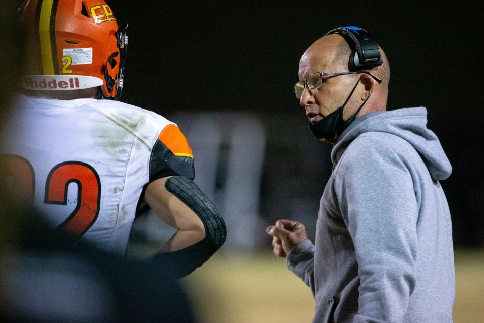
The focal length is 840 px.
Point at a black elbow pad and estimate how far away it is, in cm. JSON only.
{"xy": [209, 223], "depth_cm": 180.6}
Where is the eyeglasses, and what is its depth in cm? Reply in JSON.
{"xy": [318, 81], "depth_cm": 187.0}
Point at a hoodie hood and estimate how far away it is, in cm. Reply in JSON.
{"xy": [404, 130], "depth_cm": 169.9}
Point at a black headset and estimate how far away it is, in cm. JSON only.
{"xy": [360, 47], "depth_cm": 182.2}
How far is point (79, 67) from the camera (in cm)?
185.4
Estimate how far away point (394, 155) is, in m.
1.608
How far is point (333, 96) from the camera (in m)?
1.855
